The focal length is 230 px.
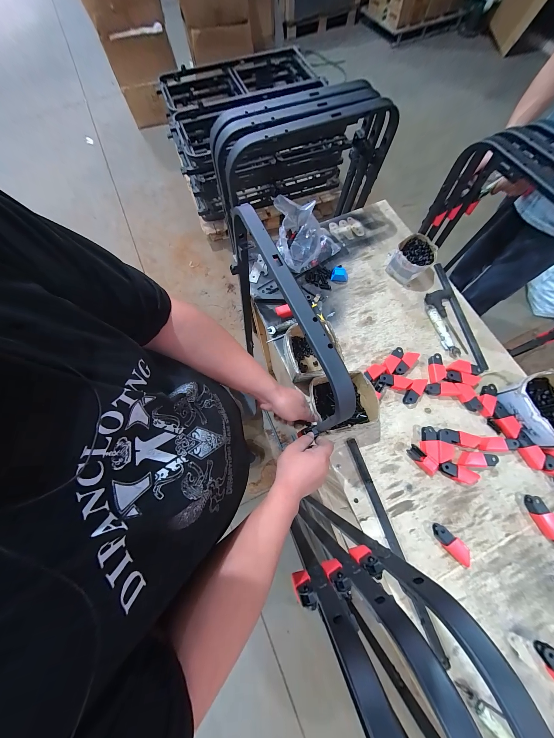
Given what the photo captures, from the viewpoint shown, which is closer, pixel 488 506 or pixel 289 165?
pixel 488 506

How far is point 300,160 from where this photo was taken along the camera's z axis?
1.616 metres

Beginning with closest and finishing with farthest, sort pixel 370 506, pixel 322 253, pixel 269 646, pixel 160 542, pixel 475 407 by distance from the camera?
pixel 160 542, pixel 370 506, pixel 475 407, pixel 322 253, pixel 269 646

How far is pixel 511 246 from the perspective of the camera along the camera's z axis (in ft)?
3.291

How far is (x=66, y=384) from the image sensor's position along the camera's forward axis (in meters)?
0.177

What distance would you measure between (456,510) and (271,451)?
0.914 m

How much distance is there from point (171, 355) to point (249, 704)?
175.6cm

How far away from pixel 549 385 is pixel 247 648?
1.743 m

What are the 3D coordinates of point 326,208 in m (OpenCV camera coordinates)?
(0.418, -1.366, 1.996)

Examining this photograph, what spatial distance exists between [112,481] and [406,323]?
802mm

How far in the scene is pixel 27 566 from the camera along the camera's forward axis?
0.132 m

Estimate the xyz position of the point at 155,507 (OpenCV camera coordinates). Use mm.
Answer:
(-117, 134, 226)

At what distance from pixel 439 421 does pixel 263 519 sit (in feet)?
1.798

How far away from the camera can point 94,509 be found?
0.189 meters

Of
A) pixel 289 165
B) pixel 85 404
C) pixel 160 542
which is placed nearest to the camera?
pixel 85 404

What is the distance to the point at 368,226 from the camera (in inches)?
34.14

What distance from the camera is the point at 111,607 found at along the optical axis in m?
0.168

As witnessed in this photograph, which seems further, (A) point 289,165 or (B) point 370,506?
(A) point 289,165

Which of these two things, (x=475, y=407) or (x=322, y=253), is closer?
(x=475, y=407)

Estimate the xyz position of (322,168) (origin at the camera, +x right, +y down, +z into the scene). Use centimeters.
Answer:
(34.1, -150.5, 175.9)

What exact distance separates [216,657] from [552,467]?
0.827 m

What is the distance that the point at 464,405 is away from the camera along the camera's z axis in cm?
65.8

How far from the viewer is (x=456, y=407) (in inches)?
25.74
